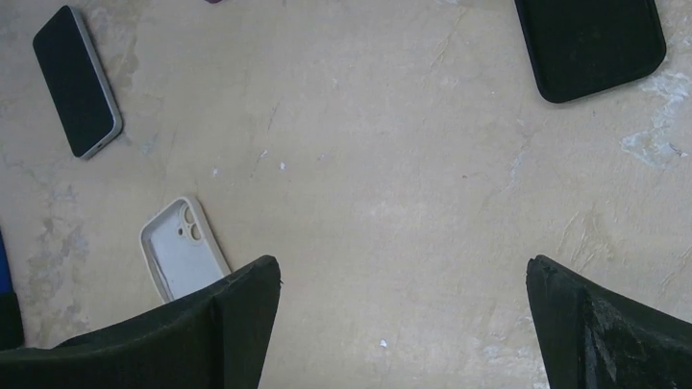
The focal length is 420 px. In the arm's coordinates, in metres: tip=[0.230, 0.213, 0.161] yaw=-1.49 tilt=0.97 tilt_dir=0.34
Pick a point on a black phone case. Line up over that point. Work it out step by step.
Black phone case: at (556, 92)
Spot straight below the gripper: (483, 249)
Error right in the picture ≈ 0.049 m
Error up in the picture ≈ 0.101 m
Picture right, in the arm's axes = (cos(yaw), sin(yaw)) = (cos(-1.49), sin(-1.49)) = (0.081, -0.997)
Picture up, in the arm's axes = (-sin(yaw), cos(yaw)) = (0.997, 0.081)
Move = error right × picture right + error up × picture up = 0.049 × (0.081, -0.997) + 0.101 × (0.997, 0.081) = (0.105, -0.041) m
Target = tip + move = (0.230, 0.213) + (0.105, -0.041) = (0.335, 0.172) m
Distance to move = √(0.105² + (-0.041)²) = 0.113 m
Lined up to begin with (within 0.02 m)? 0.113 ≥ 0.02, so no
